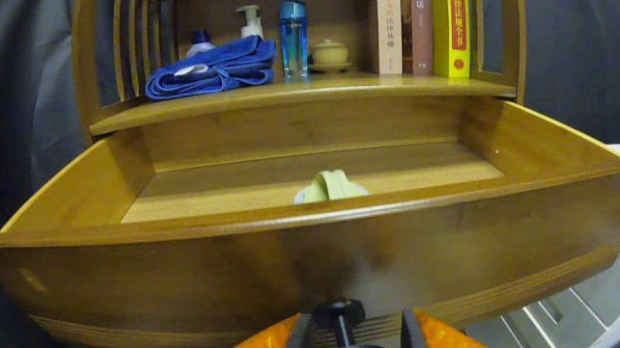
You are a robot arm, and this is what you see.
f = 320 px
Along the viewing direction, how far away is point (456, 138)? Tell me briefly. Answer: About 486 mm.
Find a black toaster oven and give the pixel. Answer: I can't tell, because I don't see any black toaster oven.
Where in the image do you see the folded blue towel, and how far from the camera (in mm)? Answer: (210, 67), 432 mm
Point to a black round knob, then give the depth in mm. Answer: (341, 313), 145 mm
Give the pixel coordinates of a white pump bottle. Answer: (250, 20)
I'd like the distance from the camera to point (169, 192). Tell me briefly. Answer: About 414 mm.
